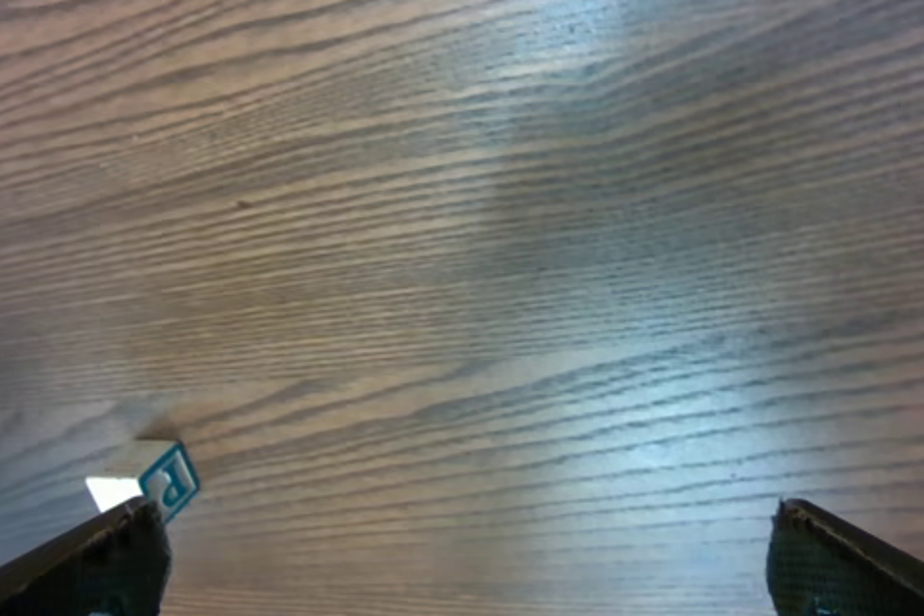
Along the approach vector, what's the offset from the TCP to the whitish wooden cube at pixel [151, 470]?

Along where the gripper points, the separation between its tips and the whitish wooden cube at pixel [151, 470] is 0.148m.

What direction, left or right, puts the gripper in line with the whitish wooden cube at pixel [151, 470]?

With respect to the fingers, the whitish wooden cube at pixel [151, 470] is located on the left.

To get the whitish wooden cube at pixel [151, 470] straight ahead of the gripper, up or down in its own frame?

In gripper coordinates, pointing straight at the whitish wooden cube at pixel [151, 470] requires the gripper to move down.

